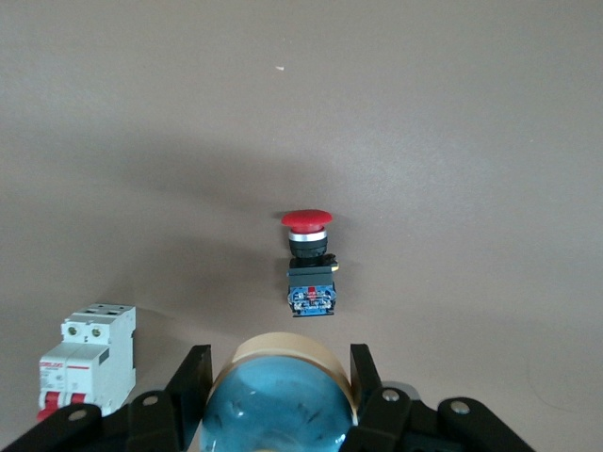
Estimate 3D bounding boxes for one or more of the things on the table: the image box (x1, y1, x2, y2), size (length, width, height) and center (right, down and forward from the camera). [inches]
- red emergency stop button: [282, 209, 333, 234], [1.4, 0.6, 1.3], [0.2, -0.1, 10.9] in

